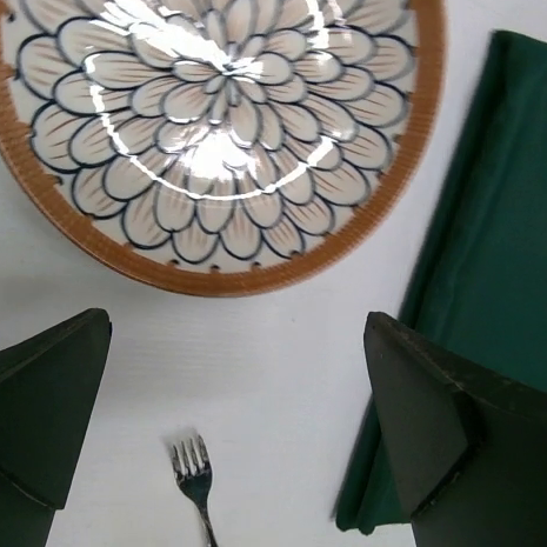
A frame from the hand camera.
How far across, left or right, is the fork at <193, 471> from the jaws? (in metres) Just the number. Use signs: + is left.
+0.031
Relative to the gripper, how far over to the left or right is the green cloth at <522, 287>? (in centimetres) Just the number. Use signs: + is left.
-20.3
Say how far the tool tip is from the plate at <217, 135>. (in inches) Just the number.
4.6
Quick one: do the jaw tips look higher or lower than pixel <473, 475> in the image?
higher
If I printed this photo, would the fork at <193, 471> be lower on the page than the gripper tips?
yes
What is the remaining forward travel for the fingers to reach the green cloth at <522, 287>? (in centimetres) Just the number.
12.1
